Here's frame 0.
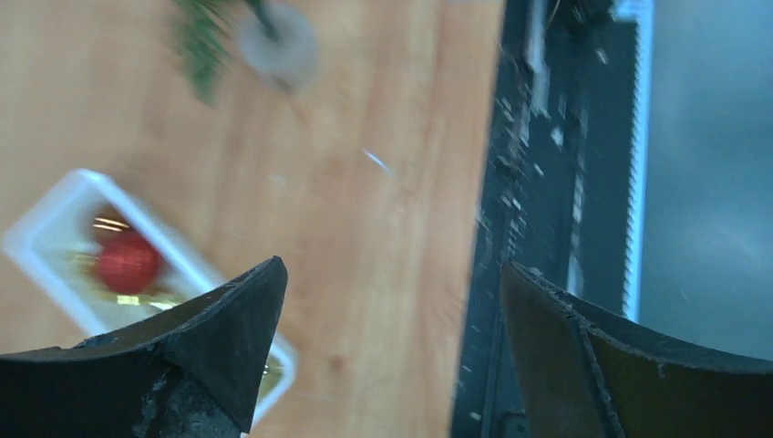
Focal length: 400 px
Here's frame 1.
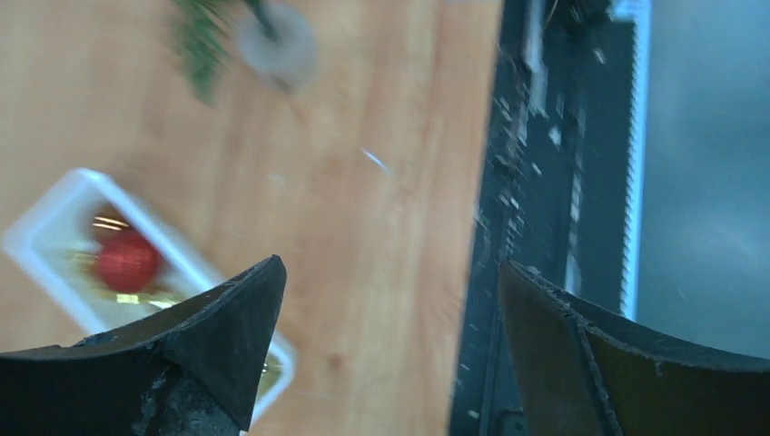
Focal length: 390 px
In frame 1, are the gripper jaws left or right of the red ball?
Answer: Right
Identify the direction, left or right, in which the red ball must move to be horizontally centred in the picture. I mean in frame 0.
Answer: Right
